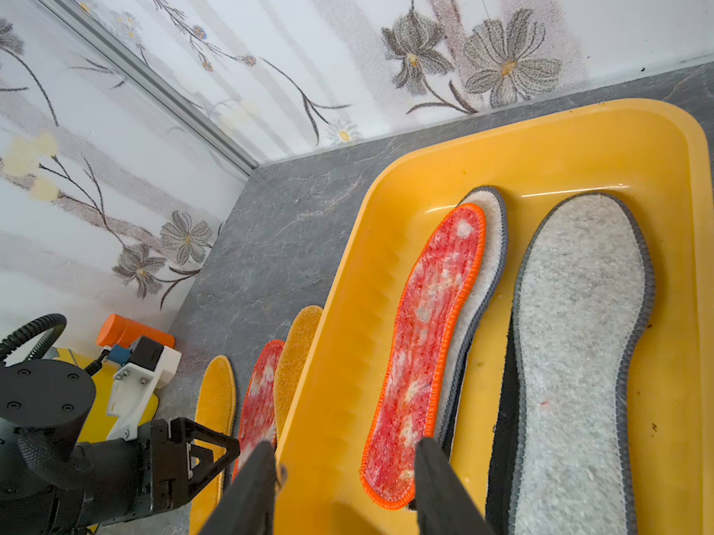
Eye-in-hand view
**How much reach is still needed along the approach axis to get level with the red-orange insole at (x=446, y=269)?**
about 8.6 in

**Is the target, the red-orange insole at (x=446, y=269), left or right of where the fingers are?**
right

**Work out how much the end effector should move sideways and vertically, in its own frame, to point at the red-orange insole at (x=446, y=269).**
3.6 in to the right; 2.4 in down

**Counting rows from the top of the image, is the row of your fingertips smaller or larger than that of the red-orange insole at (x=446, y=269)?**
larger

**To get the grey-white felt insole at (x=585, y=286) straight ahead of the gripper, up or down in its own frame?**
down

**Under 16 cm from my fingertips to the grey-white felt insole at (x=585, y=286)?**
nope

